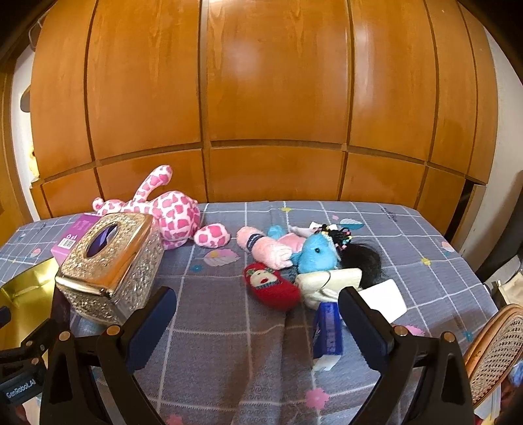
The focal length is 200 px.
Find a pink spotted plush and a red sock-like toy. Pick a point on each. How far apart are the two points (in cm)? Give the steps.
Pink spotted plush: at (170, 212), depth ~ 30.8 cm
Red sock-like toy: at (273, 286), depth ~ 26.9 cm
Offset in the image plane ~ 19.5 cm
Depth offset = 30.8 - 26.9 = 3.9 cm
Distance = sqrt(offset in the image plane**2 + depth offset**2) = sqrt(19.5**2 + 3.9**2) = 19.9 cm
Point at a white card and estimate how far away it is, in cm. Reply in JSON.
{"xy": [386, 299], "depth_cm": 20.8}
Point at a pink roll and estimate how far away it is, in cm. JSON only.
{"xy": [265, 245], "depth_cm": 30.9}
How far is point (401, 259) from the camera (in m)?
0.344
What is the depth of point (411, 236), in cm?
40.7
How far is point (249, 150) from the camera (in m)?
0.487
